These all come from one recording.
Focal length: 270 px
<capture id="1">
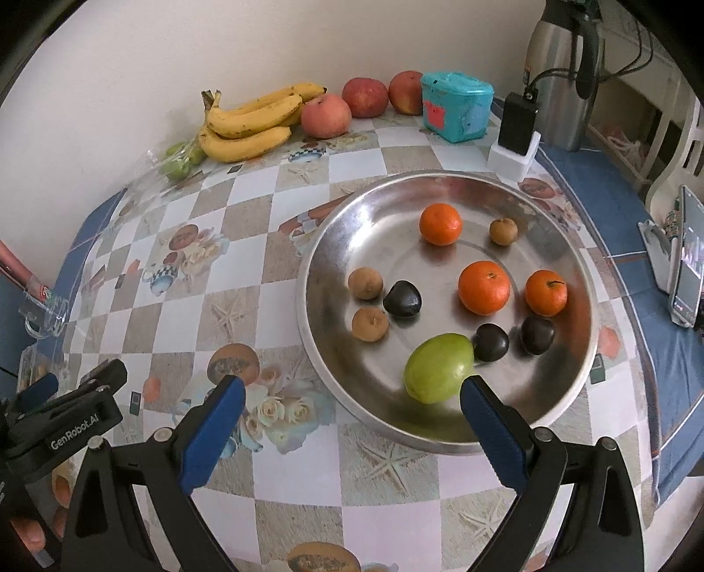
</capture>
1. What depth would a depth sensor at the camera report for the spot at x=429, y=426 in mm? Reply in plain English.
About 149 millimetres from the camera.
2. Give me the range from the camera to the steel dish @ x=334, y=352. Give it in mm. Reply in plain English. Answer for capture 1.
Its depth is about 180 millimetres.
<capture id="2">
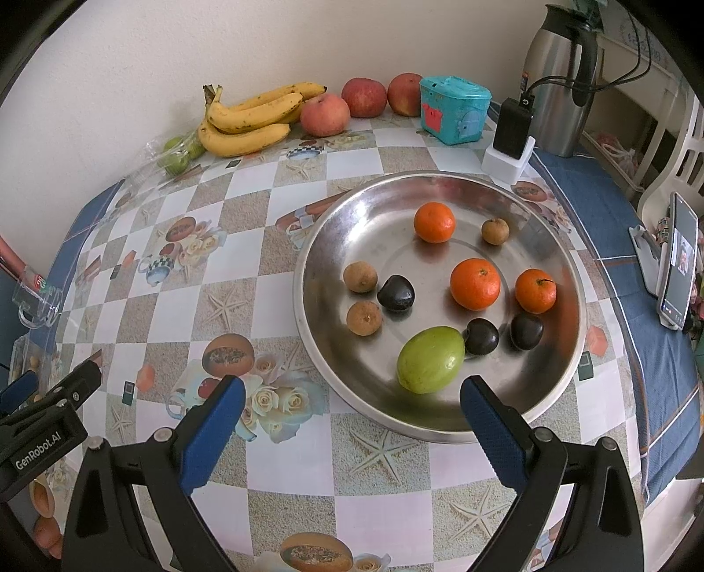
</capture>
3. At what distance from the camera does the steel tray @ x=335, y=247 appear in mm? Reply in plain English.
The depth is 226 millimetres.
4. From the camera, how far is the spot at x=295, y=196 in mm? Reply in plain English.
Roughly 282 millimetres.
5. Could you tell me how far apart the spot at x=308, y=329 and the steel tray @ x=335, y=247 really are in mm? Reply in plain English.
They're about 83 millimetres apart.
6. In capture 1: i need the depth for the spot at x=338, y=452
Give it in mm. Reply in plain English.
It's 165 millimetres away.
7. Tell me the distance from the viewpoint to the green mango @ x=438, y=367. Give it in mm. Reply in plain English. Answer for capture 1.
Estimated at 149 millimetres.
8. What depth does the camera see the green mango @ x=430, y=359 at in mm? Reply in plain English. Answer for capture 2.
Depth: 156 millimetres.
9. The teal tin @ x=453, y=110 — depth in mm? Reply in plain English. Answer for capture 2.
About 256 millimetres from the camera.
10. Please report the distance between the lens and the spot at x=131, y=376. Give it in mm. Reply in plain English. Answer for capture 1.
The depth is 217 millimetres.
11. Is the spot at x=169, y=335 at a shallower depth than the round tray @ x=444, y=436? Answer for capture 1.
no
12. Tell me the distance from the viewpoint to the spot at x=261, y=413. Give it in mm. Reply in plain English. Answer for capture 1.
Estimated at 184 millimetres.
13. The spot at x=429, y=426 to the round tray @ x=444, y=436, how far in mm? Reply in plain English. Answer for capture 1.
14 millimetres
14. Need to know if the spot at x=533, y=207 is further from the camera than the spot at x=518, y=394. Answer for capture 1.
yes
